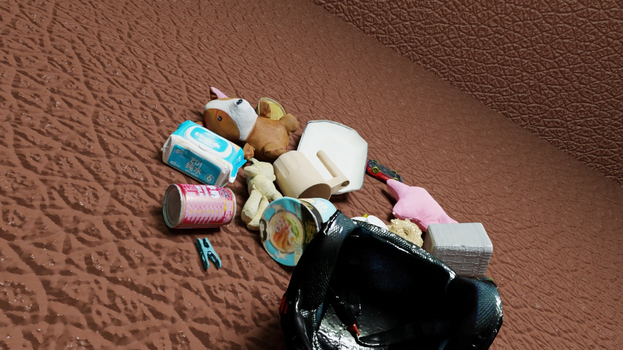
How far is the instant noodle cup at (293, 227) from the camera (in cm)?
75.8
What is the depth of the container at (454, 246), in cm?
93.7
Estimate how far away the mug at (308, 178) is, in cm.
87.6
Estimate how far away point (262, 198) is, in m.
0.765
